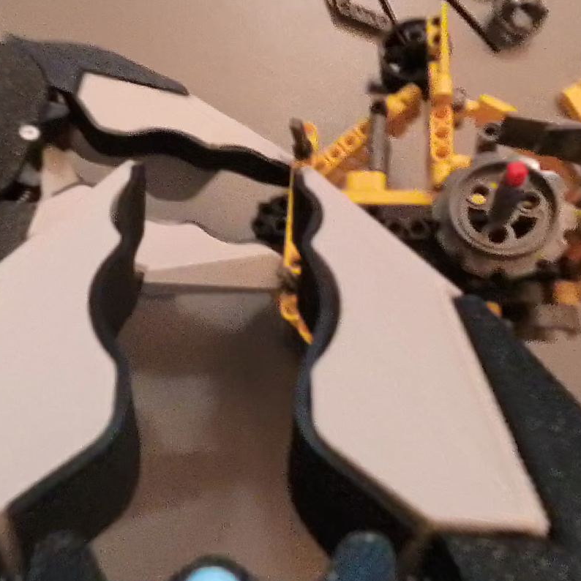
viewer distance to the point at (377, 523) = 0.07 m
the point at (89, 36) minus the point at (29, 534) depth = 0.25 m
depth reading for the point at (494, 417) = 0.08 m
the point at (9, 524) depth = 0.06 m
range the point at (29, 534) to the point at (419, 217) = 0.17 m
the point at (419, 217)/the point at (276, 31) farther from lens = the point at (276, 31)
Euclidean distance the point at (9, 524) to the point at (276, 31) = 0.32 m
